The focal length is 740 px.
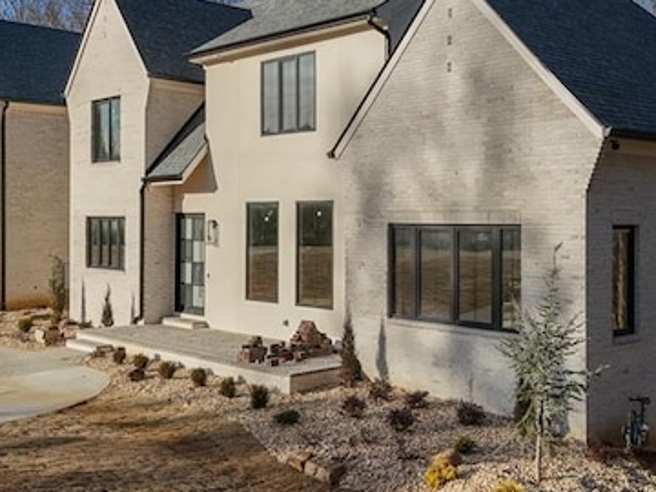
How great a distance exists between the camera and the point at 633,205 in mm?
9739

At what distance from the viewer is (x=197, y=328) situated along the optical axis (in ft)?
57.2

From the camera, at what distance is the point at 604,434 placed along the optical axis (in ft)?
30.6

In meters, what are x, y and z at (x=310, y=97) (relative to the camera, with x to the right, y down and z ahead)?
(-0.34, -3.04, 15.17)

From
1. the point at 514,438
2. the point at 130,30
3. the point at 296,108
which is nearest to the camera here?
the point at 514,438

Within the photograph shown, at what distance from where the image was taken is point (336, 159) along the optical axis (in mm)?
13333

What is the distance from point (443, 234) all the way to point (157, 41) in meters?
11.1

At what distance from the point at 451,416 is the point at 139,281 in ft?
35.0

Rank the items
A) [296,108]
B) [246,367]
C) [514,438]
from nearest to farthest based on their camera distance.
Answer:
[514,438], [246,367], [296,108]

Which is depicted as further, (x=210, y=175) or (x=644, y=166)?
(x=210, y=175)

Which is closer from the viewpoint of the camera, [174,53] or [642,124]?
[642,124]

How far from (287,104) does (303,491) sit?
9.18 m

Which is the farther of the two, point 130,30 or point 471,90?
point 130,30

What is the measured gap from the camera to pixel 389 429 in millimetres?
9917

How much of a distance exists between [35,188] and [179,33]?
7608 millimetres

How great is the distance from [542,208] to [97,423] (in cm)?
721

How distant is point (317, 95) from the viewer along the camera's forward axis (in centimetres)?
1483

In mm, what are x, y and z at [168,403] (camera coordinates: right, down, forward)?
(-2550, 2550, 12513)

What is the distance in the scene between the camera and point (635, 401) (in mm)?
9682

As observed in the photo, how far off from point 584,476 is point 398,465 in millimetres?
2125

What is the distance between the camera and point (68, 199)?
2436 cm

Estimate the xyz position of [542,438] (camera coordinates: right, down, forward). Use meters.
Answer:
(2.36, 2.12, 8.01)

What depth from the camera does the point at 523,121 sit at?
985 centimetres
